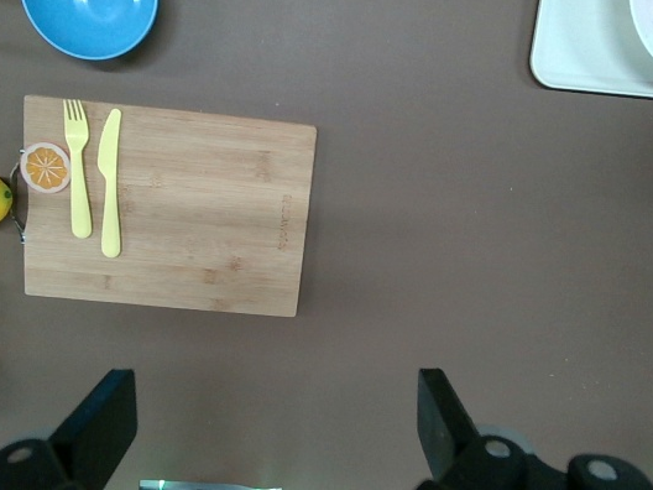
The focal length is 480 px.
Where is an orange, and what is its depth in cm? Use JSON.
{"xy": [45, 161], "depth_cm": 54.0}
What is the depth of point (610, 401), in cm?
66.3
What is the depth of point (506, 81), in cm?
57.0
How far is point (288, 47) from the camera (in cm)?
54.7
